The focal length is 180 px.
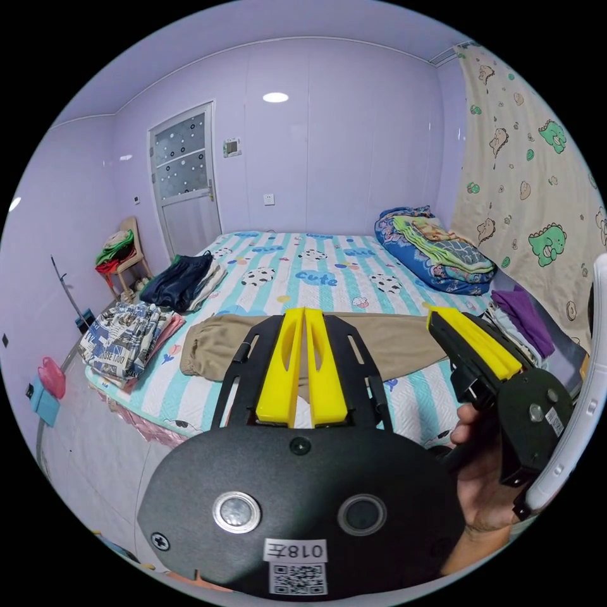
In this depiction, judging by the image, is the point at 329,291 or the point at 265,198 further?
the point at 265,198

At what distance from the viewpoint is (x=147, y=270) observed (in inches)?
79.13

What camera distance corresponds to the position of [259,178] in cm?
140.7

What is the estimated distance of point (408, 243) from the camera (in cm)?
114.5

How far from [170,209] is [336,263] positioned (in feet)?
6.894

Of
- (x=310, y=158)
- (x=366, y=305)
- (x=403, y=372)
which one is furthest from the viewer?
(x=310, y=158)

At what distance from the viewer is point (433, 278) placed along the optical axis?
87.4cm

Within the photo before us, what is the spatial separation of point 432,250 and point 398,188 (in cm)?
94.5

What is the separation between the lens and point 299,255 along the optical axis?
4.078ft

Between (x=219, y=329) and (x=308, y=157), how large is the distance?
1644 millimetres

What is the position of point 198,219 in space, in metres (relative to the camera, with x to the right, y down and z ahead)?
(-1.231, -1.025, 1.677)

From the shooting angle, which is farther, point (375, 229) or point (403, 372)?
point (375, 229)

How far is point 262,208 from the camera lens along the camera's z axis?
5.221 ft

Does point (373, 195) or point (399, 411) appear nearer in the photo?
point (399, 411)

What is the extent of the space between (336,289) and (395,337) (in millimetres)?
387

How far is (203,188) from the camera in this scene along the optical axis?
1.456 metres

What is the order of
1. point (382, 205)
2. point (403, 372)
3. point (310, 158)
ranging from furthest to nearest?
1. point (382, 205)
2. point (310, 158)
3. point (403, 372)

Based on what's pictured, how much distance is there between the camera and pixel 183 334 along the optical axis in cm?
60.7

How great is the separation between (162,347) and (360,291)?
0.921 metres

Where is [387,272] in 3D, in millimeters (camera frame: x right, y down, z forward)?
(529, -231, 1053)

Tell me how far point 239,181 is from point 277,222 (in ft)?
1.936

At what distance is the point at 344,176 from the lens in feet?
4.476

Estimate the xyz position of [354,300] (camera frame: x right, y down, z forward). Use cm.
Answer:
(23.2, -3.9, 81.7)
